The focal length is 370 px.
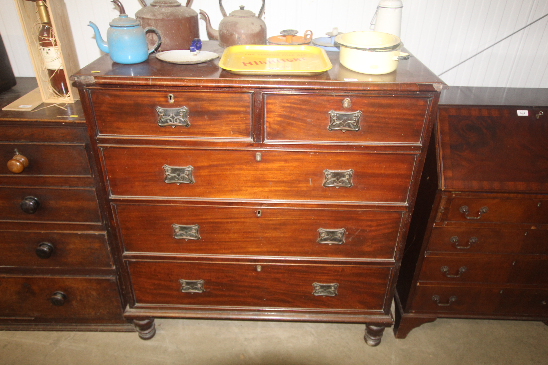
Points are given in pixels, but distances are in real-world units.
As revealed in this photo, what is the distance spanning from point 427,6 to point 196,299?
1.78 m

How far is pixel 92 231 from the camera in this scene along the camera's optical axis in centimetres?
161

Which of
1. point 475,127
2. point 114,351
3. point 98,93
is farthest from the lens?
point 114,351

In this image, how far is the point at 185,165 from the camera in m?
1.39

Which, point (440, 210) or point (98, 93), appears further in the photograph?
point (440, 210)

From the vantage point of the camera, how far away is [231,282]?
1.68 meters

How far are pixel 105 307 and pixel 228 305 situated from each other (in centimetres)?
61

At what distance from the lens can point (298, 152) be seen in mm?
1359

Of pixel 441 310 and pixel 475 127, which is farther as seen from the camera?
pixel 441 310

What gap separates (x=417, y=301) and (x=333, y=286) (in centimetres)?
45

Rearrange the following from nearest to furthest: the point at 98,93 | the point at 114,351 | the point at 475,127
the point at 98,93, the point at 475,127, the point at 114,351

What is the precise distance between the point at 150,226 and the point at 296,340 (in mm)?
949

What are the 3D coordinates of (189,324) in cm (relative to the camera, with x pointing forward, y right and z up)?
(197, -45, -76)

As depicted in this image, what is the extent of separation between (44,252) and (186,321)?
30.9 inches

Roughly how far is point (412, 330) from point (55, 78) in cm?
208

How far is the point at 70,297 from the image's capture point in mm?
1772

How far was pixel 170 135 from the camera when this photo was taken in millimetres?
1335

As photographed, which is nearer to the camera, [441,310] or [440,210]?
[440,210]

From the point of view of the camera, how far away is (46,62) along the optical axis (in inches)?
60.0

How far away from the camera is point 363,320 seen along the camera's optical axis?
5.71 feet

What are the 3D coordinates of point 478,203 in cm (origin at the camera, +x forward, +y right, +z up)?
(151, 84, -9)

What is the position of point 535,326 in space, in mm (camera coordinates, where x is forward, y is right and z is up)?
(1971, 1389, -766)

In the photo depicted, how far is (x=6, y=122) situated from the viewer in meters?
1.41
